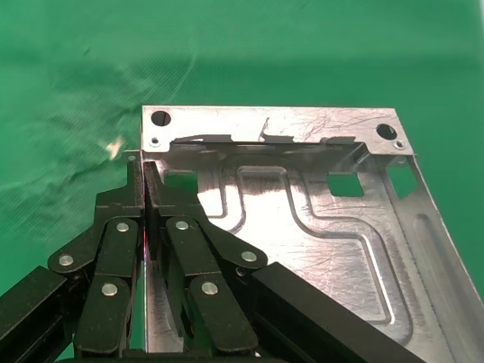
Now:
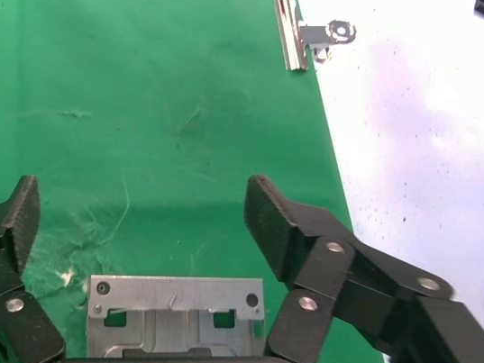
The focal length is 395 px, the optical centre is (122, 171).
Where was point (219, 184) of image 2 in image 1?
[317, 34]
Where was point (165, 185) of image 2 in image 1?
[243, 33]
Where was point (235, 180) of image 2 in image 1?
[339, 29]
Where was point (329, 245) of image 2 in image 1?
on the gripper
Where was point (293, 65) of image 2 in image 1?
out of view
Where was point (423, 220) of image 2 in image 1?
out of view
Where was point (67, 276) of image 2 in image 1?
[113, 148]
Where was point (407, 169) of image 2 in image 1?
out of view
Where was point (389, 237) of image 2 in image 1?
out of view
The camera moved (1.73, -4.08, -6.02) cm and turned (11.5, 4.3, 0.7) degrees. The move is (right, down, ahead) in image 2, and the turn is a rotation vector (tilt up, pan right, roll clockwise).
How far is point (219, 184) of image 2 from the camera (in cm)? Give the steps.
Match in image 1: (317, 34)
Lens distortion: small
With the camera's turn undone = (317, 34) rotated by (-11.5, -4.3, -0.7) degrees = (272, 119)
Parallax in y = 119 − 184 = -65 px
Pixels from centre = 119 − 171 = -52 px
Depth = (focal length × move down − pixels from centre × move ahead) / parallax = (395 × (-4.08) − (-52) × (-6.02)) / (-65) = (-1611.6 − 313.04) / (-65) = -1924.64 / (-65) = 29.6 cm
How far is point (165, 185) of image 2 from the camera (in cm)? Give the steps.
Match in image 1: (243, 33)
Lens distortion: small
With the camera's turn undone = (243, 33) rotated by (-11.5, -4.3, -0.7) degrees = (205, 118)
Parallax in y = 118 − 185 = -67 px
Pixels from centre = 118 − 171 = -53 px
Depth = (focal length × move down − pixels from centre × move ahead) / parallax = (395 × (-4.08) − (-53) × (-6.02)) / (-67) = (-1611.6 − 319.06) / (-67) = -1930.66 / (-67) = 28.8 cm
